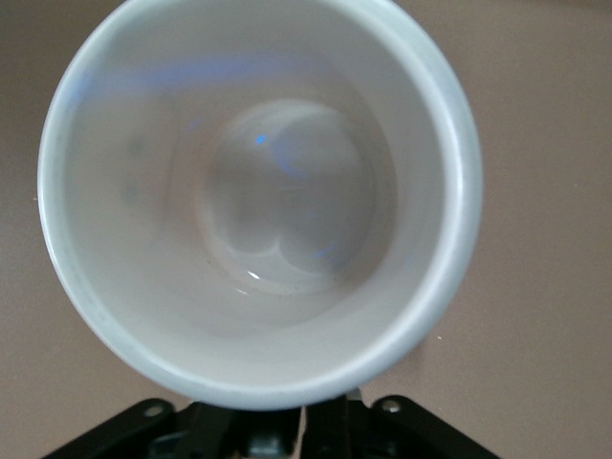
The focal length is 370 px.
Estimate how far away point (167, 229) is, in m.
0.131
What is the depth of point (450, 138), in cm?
7.7
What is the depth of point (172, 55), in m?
0.101
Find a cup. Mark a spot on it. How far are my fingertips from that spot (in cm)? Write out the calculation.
Where the fingertips would meet: pixel (283, 365), depth ≈ 16.4 cm
Cup: pixel (260, 185), depth ≈ 15.9 cm
Ahead = object depth − fingertip depth = 15.9 − 16.4 = -0.5 cm
Right of the fingertips ≈ -1.0 cm
Down from the fingertips ≈ -7.9 cm
Straight-line distance = √(ahead² + right² + down²) = √((-0.5)² + (-1.0)² + (-7.9)²) = 8.0 cm
